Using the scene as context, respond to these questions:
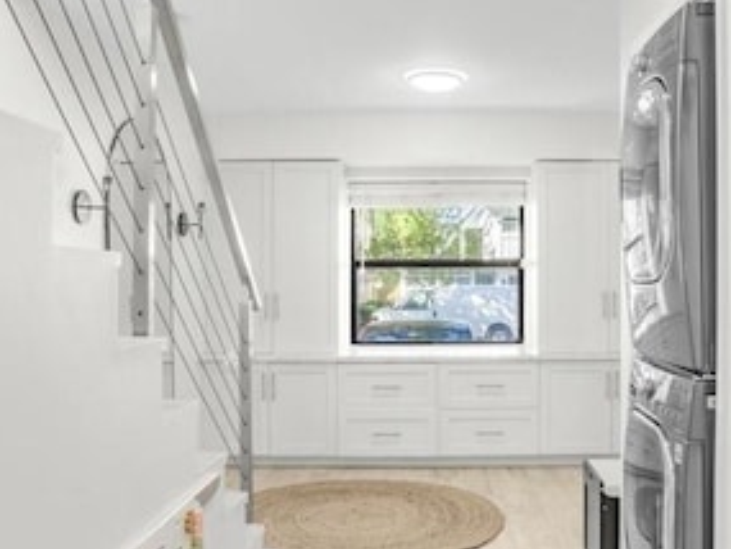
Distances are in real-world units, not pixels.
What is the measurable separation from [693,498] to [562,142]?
3734mm

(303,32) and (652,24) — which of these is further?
(303,32)

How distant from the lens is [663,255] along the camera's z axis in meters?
2.10

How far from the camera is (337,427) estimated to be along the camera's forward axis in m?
5.26

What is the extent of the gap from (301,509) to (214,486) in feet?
6.96

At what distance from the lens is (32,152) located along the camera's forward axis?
4.28 feet

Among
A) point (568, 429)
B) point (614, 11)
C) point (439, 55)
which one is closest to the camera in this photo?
point (614, 11)

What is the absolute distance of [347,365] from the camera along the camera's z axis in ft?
17.3

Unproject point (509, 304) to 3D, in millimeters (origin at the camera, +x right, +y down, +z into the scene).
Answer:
(1075, 220, 5626)

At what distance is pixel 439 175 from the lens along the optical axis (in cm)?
547

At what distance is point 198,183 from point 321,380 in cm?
156

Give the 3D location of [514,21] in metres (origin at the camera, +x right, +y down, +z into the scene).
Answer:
(0.69, -1.14, 3.50)

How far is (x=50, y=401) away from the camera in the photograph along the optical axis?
1366 millimetres

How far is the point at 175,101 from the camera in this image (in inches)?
198

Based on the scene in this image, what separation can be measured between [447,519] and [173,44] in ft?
9.38

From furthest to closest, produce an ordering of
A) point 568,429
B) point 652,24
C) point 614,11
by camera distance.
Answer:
point 568,429, point 614,11, point 652,24

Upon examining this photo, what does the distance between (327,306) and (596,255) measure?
1.88 metres

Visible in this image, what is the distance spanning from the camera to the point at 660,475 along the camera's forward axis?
84.0 inches

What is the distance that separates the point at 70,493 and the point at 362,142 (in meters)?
4.26

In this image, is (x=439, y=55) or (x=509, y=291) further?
(x=509, y=291)

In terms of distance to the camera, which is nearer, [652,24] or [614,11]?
[652,24]

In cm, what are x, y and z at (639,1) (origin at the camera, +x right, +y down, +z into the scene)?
(99, -97, 271)

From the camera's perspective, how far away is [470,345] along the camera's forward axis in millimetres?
5614
